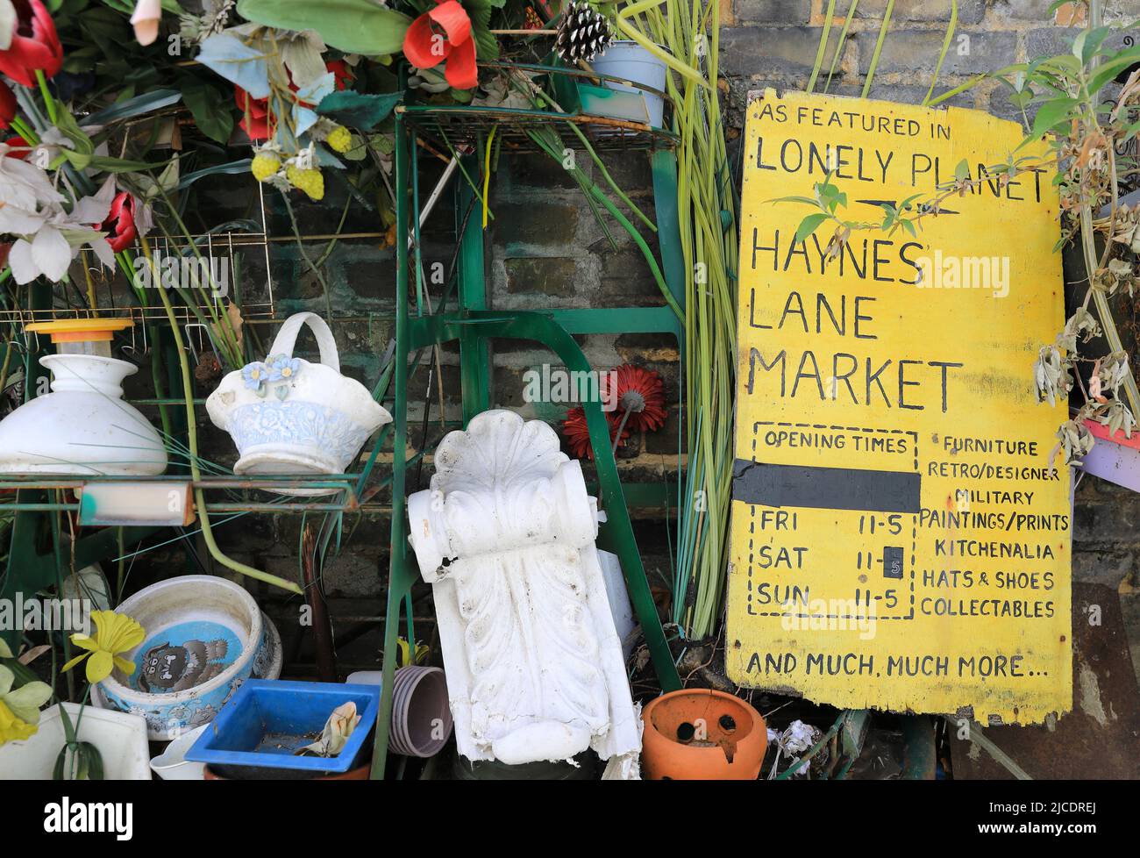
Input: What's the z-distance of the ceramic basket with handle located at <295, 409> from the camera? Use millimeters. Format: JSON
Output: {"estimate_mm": 1277}
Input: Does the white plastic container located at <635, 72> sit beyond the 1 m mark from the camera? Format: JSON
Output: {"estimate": true}
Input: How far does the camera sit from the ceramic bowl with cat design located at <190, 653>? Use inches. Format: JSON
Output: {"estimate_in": 60.0}
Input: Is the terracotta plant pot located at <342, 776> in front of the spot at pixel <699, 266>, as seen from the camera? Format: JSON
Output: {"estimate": true}
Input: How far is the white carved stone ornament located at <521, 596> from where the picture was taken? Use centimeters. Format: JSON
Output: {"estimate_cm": 137.5}
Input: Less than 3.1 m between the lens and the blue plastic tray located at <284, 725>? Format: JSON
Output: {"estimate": true}
